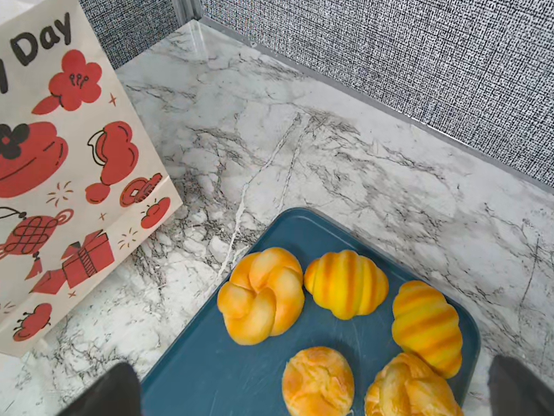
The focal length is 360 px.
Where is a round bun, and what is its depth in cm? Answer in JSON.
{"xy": [317, 386], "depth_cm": 33.1}
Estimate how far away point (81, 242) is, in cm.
35.5
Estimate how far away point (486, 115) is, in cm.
54.4
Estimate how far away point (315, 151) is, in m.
0.552
